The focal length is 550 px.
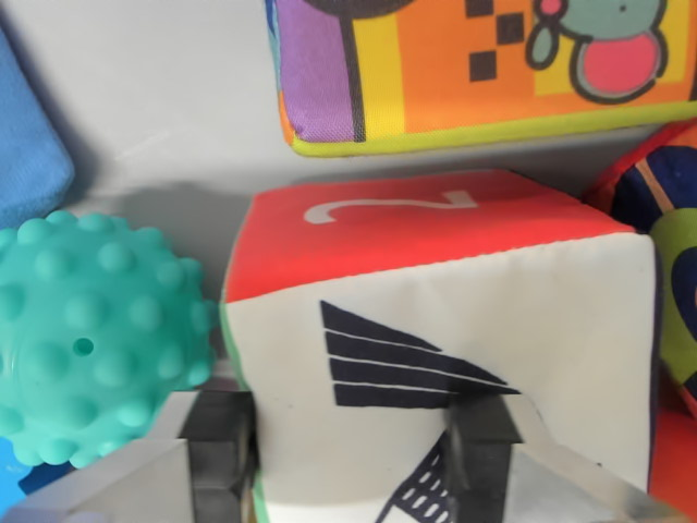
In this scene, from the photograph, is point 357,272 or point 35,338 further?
point 35,338

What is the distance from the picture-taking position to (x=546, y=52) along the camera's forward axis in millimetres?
85

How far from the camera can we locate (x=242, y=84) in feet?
0.546

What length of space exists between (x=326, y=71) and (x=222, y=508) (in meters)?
0.071

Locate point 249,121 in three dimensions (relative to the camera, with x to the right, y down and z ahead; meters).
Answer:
(-0.033, -0.044, 0.170)

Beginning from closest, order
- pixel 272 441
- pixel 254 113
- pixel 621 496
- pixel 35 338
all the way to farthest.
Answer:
pixel 621 496 → pixel 272 441 → pixel 35 338 → pixel 254 113

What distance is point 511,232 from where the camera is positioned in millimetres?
112

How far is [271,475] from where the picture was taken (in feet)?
0.337

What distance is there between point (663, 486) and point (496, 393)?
67mm

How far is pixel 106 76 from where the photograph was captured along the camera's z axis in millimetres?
166

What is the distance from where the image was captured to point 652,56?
0.085 metres

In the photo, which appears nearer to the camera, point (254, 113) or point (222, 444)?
point (222, 444)

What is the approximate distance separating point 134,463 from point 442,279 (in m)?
0.060

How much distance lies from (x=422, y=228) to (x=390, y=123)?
3.4cm

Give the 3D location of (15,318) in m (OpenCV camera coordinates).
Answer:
(-0.076, 0.012, 0.124)

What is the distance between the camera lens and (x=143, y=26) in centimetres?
16.2

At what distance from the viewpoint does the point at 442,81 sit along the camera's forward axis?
3.39 inches

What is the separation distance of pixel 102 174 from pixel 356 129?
0.118m

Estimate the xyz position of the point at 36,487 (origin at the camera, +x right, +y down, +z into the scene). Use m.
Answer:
(-0.097, 0.068, 0.168)

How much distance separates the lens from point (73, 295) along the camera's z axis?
12.7 cm

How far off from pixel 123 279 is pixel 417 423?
0.078 meters

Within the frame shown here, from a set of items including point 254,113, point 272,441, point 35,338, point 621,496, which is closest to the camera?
point 621,496
